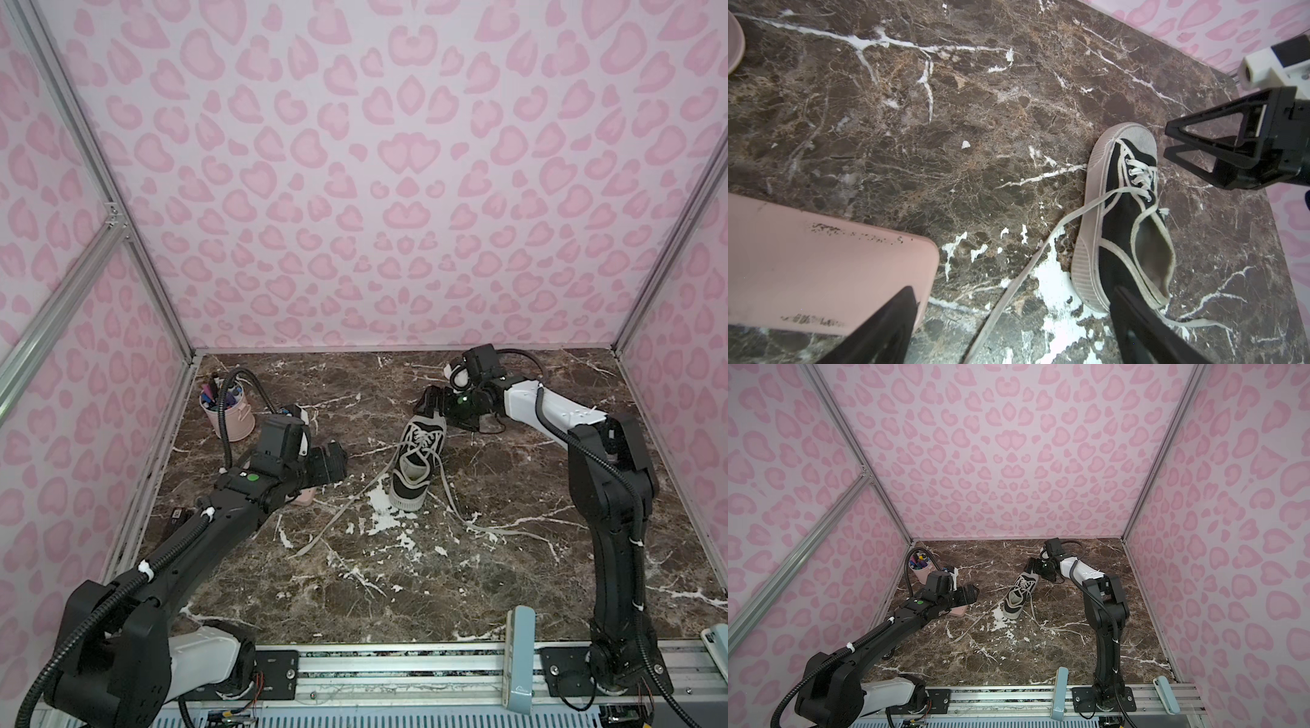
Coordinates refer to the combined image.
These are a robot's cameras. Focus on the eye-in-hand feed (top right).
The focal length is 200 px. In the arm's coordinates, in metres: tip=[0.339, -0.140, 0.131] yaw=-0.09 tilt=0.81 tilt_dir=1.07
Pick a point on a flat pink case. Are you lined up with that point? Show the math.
Flat pink case: pixel (821, 258)
Spot straight below the gripper: (961, 269)
Error right in the picture ≈ -0.102 m
Error up in the picture ≈ 0.015 m
Picture right, in the arm's axes = (cos(yaw), sin(yaw)) = (cos(-0.09), sin(-0.09)) = (0.996, -0.090)
Picture up, in the arm's axes = (-sin(yaw), cos(yaw)) = (0.090, 0.996)
Move = error right × picture right + error up × picture up = -0.102 × (0.996, -0.090) + 0.015 × (0.090, 0.996) = (-0.100, 0.024) m
Target = tip + move = (0.339, -0.140) + (-0.100, 0.024) = (0.239, -0.116) m
Distance to move = √((-0.100)² + 0.024²) = 0.103 m
Lined up (within 0.02 m)? 0.103 ≥ 0.02, so no
